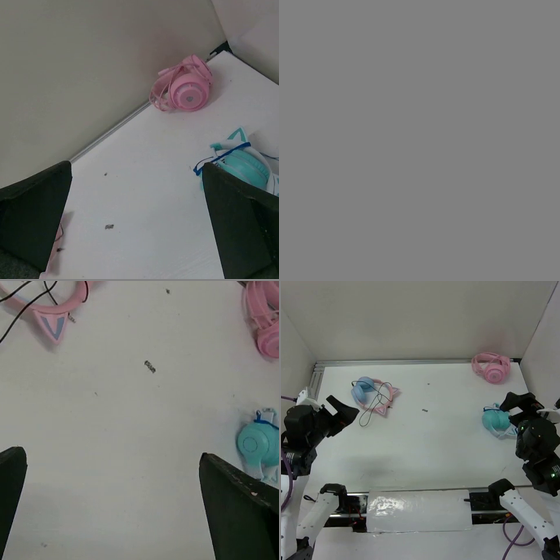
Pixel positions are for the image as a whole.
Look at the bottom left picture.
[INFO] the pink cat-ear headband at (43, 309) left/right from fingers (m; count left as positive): +0.102
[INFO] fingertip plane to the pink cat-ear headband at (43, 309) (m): 0.294
